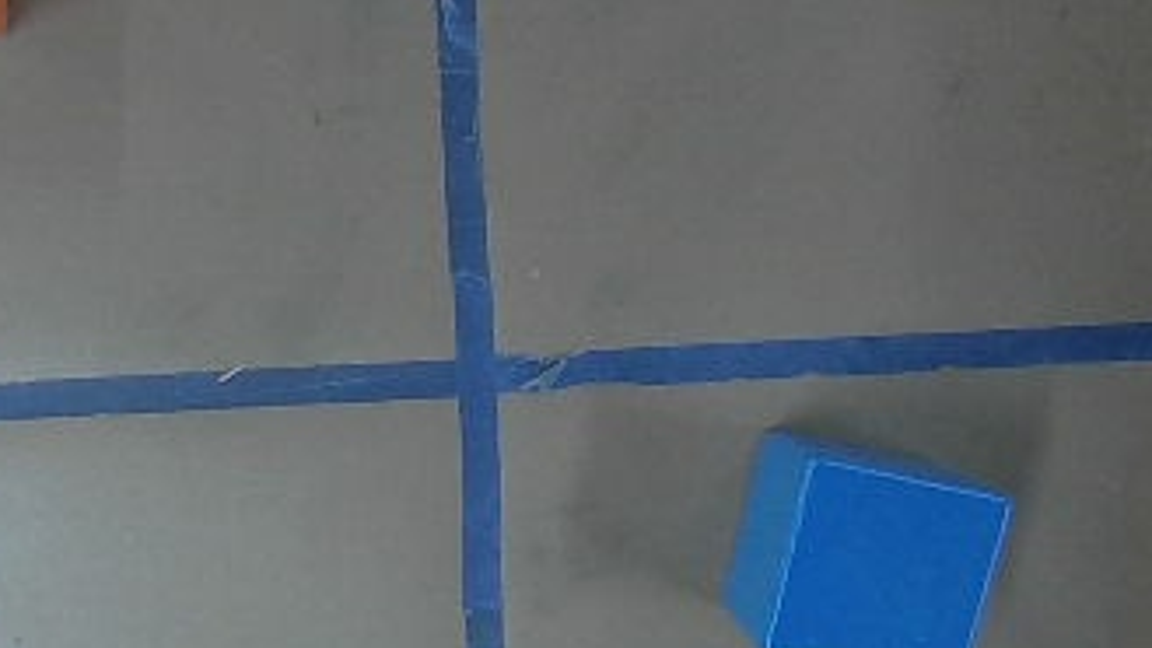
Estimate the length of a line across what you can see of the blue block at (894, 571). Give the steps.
Physical span: about 6.2 cm
Edge pixels: (739, 533), (984, 594)
Span in pixels = sqrt((984 - 739)^2 + (594 - 533)^2) = 252 px
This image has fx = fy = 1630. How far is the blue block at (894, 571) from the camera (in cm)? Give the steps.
Depth = focal length * physical span / span in pixels = 1630 * 6.2 / 252 = 40.1 cm
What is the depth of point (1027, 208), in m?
0.413
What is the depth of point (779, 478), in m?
0.398
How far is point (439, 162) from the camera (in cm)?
41.1
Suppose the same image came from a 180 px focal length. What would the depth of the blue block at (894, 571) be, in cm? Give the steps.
Depth = focal length * physical span / span in pixels = 180 * 6.2 / 252 = 4.4 cm
